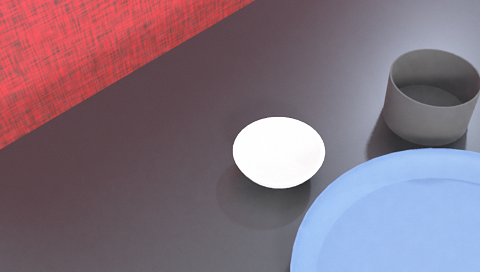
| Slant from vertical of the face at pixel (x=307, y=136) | 28° |
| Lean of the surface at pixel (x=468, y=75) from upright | 1° |
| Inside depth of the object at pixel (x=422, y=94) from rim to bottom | 43 mm |
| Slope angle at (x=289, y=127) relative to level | 62° |
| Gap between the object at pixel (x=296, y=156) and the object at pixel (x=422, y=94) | 75 mm |
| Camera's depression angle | 47° |
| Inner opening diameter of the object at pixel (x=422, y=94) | 77 mm |
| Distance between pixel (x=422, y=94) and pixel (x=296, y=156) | 147 mm |
